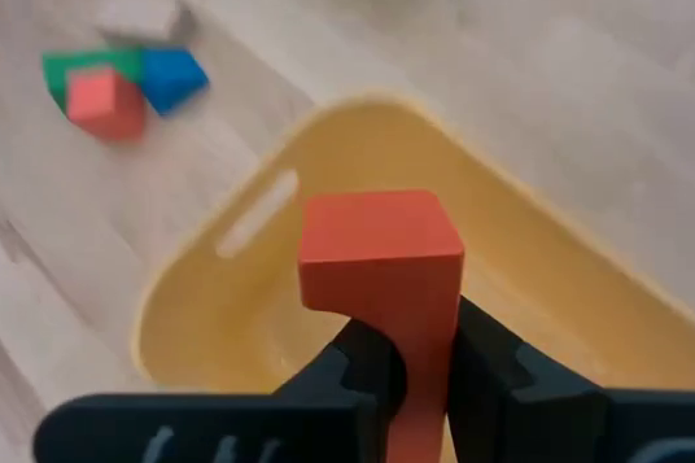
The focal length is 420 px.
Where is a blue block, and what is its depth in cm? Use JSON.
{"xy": [175, 78], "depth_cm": 25.5}
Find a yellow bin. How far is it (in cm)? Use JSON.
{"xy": [227, 336], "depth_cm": 20.4}
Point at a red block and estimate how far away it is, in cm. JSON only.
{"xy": [383, 252], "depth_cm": 7.5}
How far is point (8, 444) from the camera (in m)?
0.231
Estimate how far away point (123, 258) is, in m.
0.249
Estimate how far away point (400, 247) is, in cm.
7.7
